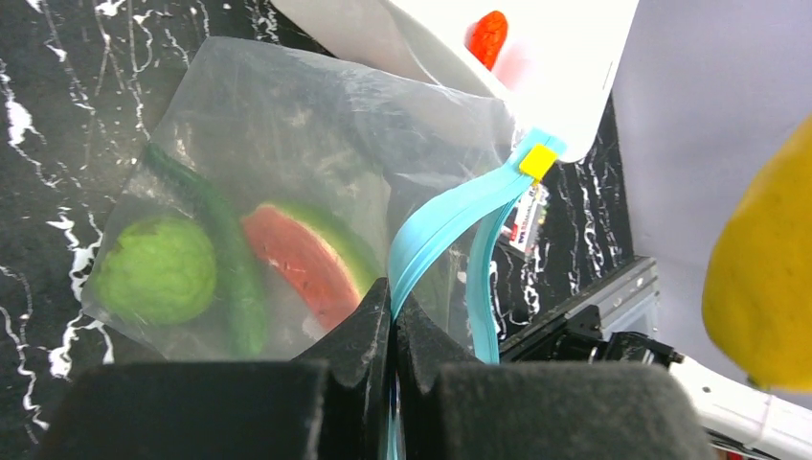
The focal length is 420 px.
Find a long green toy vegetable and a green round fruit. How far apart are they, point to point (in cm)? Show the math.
Long green toy vegetable: pixel (240, 287), depth ≈ 30.4 cm
Green round fruit: pixel (156, 278), depth ≈ 29.1 cm
Gap in the image plane ≈ 5.6 cm
Depth gap = 30.4 − 29.1 = 1.3 cm
Distance = √(gap in the image plane² + depth gap²) = √(5.6² + 1.3²) = 5.7 cm
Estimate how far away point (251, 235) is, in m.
0.307
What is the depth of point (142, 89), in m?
0.301
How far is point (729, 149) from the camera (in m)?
0.585
